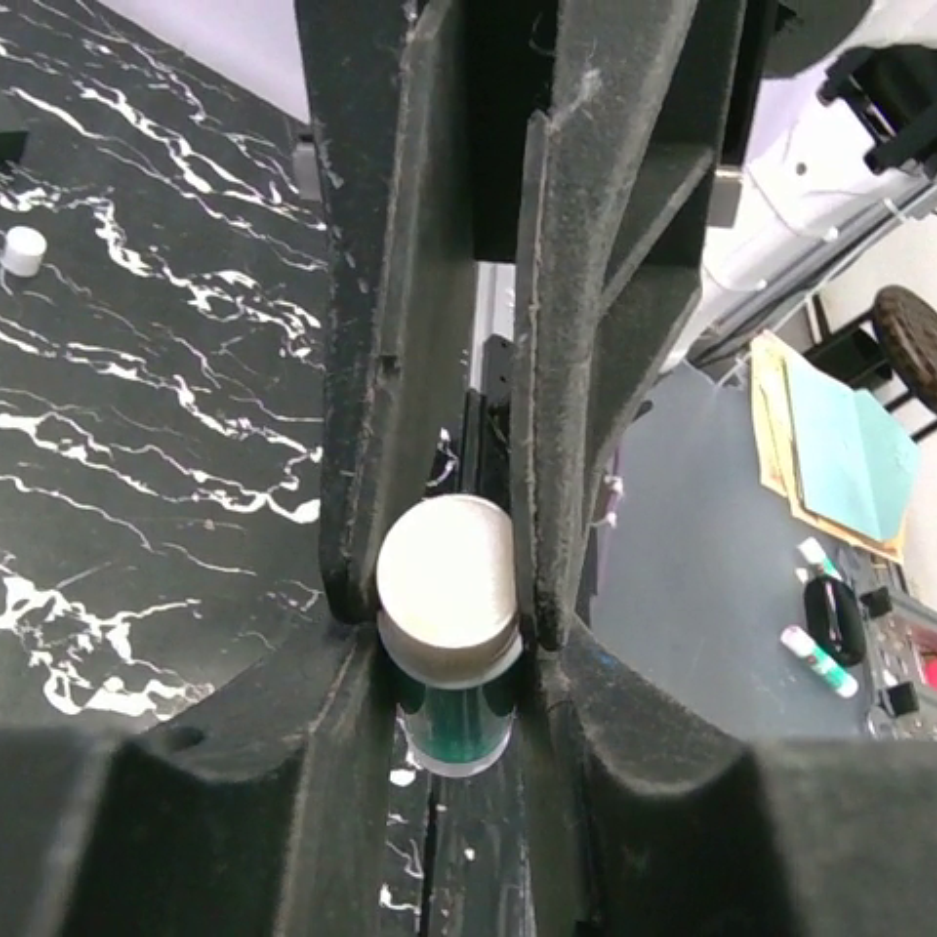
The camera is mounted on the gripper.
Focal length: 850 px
the small white cap at column 451, row 643 real-world length = 22 millimeters
the small white cap at column 451, row 643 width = 15 millimeters
the small white cap at column 451, row 643 camera depth = 94 millimeters
